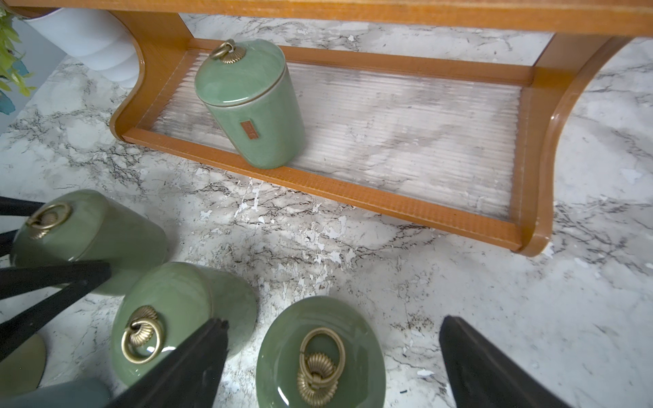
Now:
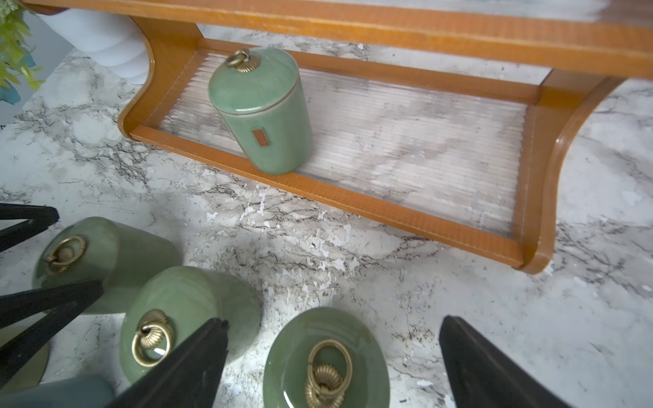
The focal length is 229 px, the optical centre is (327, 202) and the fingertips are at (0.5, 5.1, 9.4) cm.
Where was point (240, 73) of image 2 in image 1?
[225, 64]
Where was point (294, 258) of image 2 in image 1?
[289, 252]
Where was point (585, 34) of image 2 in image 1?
out of view
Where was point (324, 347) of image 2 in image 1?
[317, 335]
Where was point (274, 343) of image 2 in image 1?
[266, 334]
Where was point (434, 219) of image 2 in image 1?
[430, 205]
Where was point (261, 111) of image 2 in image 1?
[248, 101]
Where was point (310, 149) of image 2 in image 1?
[302, 142]
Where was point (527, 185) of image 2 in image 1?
[523, 167]
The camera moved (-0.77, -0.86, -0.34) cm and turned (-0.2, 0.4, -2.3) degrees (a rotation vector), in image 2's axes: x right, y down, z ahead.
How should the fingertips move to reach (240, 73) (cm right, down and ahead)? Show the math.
Same point in image 1: (225, 64)
Lens distortion: small, but non-square pixels can throw off triangulation
Depth by eye ≈ 18.5 cm
Right of the camera ≈ -7.1 cm
Down from the camera ≈ -9.8 cm
From the fingertips = (right, down, depth) - fingertips = (-7.1, -9.8, 18.5) - (0.5, 5.1, 9.4) = (-7.6, -14.9, 9.1) cm
Between the fingers? no
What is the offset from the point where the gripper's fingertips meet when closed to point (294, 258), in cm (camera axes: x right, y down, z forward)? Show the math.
Same point in image 1: (289, 252)
Lens distortion: small
Corrected for the turn = (289, 252) rotated by (0.2, -0.4, 2.3) degrees = (285, 250)
Shift in x = 285 - 294 = -9 px, too small to triangulate
Depth by eye ≈ 24.0 cm
Right of the camera ≈ -3.5 cm
Down from the camera ≈ 5.4 cm
From the fingertips = (right, down, depth) - fingertips = (-3.5, 5.4, 24.0) - (0.5, 5.1, 9.4) = (-4.0, 0.3, 14.6) cm
Between the fingers? no
